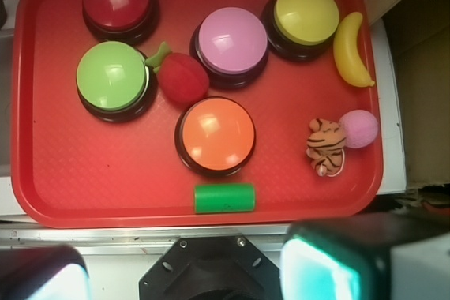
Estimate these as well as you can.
Regardless of distance from the camera, which is larger, the fuzzy pink ball located at (360,129) or the orange button located at (218,133)? -> The orange button.
To get to the small plush tiger located at (327,144), must the orange button located at (218,133) move right or left in the picture? -> Right.
Which way in the image, up or down, should the robot move the red tray located at (54,189) to put it at the orange button located at (218,133)? -> Up.
In comparison with the small plush tiger located at (327,144), is the red tray located at (54,189) positioned left or right in the photo? -> Left.
Toward the red tray located at (54,189): must the fuzzy pink ball located at (360,129) shift left or right in the frame? -> Left.
Which vertical direction in the frame gets the fuzzy pink ball located at (360,129) over to the red tray located at (54,189)? -> Down.
